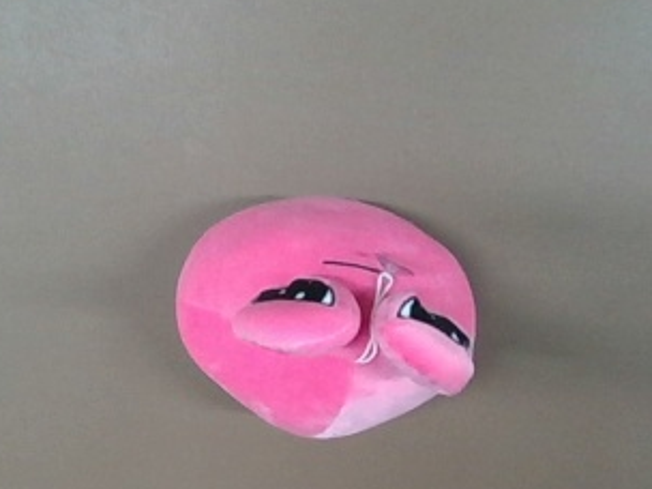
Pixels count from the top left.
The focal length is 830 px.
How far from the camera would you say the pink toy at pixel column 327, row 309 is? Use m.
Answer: approx. 0.404 meters
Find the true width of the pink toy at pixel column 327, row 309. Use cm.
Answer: approx. 18.1 centimeters
